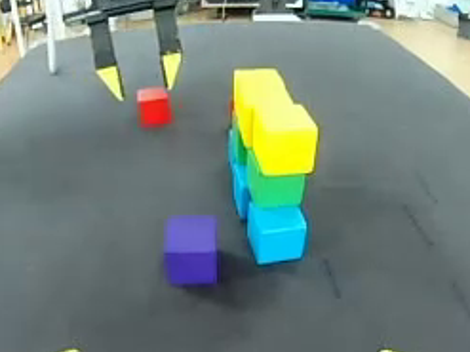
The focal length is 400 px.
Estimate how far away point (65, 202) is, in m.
0.30
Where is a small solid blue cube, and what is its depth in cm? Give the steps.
Position in the image: (276, 229)
Edge pixels: (277, 208), (277, 261)
Span in the image = 261 − 208 = 53 px
True span ≈ 3.4 cm
Distance = focal length × true span ÷ span in the image = 400 × 3.4 ÷ 53 = 25.7 cm
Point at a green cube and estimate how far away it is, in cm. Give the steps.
Position in the image: (267, 191)
Edge pixels: (247, 174), (302, 200)
Span in the image = √((302 − 247)² + (200 − 174)²) = 61 px
True span ≈ 3.8 cm
Distance = focal length × true span ÷ span in the image = 400 × 3.8 ÷ 61 = 24.9 cm
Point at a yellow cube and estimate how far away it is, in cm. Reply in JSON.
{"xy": [284, 130], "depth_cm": 21.3}
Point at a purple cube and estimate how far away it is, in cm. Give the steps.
Position in the image: (191, 234)
Edge pixels: (191, 215), (191, 284)
Span in the image = 284 − 215 = 69 px
True span ≈ 4.1 cm
Distance = focal length × true span ÷ span in the image = 400 × 4.1 ÷ 69 = 23.8 cm
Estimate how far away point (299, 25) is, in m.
0.70
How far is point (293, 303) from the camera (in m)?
0.23
